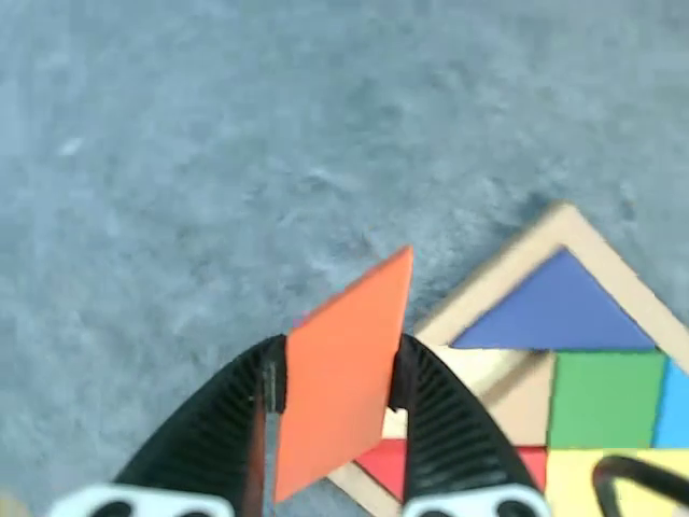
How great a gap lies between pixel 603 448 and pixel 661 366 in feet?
0.11

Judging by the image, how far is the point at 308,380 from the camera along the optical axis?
0.409ft

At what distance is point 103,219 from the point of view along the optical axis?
16.1 cm

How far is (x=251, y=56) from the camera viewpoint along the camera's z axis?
14.8cm

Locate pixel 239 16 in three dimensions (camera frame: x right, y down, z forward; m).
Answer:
(-0.035, -0.072, 0.145)

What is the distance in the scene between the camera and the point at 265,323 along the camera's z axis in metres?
0.17

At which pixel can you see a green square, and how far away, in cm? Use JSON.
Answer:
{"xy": [605, 393], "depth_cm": 16.0}

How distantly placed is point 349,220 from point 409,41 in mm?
57

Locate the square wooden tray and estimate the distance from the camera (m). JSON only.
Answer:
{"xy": [506, 270], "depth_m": 0.153}

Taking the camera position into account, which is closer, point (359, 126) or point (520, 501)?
point (520, 501)

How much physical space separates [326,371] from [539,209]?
86mm

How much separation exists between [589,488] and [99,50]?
21.5 cm

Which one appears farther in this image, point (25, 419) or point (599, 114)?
point (25, 419)

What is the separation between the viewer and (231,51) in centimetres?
14.8

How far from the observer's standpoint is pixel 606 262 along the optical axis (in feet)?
0.50

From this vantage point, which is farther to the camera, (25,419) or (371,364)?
(25,419)

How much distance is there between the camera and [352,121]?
0.15 meters

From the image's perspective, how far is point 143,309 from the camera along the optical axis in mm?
168

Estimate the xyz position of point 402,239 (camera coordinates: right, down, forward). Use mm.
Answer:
(15, -6, 159)

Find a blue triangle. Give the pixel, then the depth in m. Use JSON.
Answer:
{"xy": [560, 307], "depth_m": 0.154}
